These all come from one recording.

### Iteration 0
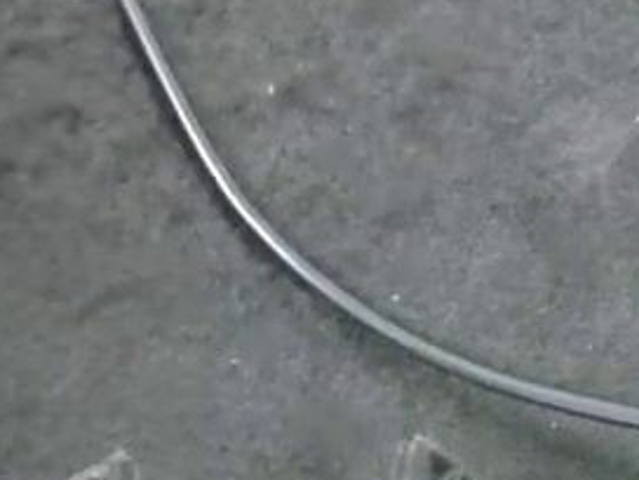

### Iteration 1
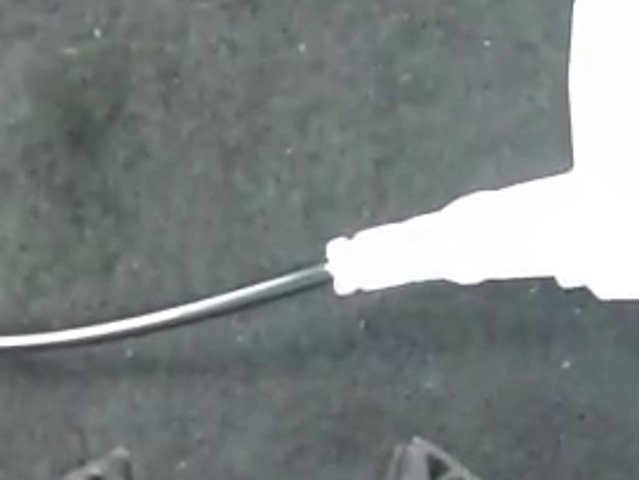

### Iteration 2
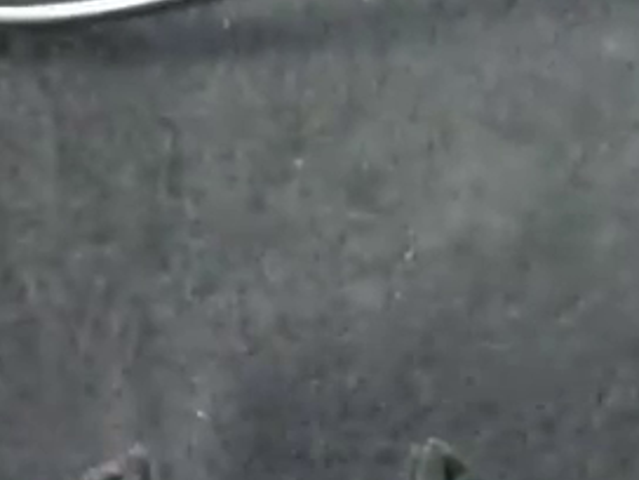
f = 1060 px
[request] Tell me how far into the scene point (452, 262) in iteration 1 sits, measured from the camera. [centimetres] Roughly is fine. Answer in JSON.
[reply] {"value_cm": 15}
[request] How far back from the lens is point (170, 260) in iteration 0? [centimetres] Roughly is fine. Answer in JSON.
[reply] {"value_cm": 16}
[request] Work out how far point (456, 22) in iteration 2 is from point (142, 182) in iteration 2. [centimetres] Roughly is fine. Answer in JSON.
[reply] {"value_cm": 4}
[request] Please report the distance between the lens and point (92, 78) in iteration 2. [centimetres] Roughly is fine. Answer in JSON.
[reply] {"value_cm": 13}
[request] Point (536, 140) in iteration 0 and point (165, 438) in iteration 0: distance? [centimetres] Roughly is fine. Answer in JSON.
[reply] {"value_cm": 7}
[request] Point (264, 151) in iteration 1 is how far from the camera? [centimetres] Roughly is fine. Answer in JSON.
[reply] {"value_cm": 16}
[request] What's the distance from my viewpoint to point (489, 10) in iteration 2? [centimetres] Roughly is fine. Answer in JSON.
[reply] {"value_cm": 13}
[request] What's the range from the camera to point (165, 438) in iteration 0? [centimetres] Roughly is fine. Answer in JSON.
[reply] {"value_cm": 15}
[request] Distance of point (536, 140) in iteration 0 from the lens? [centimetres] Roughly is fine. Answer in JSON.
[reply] {"value_cm": 17}
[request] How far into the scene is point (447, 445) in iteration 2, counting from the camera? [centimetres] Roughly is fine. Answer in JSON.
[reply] {"value_cm": 13}
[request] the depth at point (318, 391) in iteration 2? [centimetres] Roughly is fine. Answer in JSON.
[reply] {"value_cm": 13}
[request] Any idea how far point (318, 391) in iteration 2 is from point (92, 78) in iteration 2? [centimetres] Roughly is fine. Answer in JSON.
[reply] {"value_cm": 5}
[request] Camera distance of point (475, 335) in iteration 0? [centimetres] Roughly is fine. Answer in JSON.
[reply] {"value_cm": 16}
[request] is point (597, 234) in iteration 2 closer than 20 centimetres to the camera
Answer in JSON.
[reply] {"value": true}
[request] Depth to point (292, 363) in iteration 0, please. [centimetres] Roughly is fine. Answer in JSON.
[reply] {"value_cm": 16}
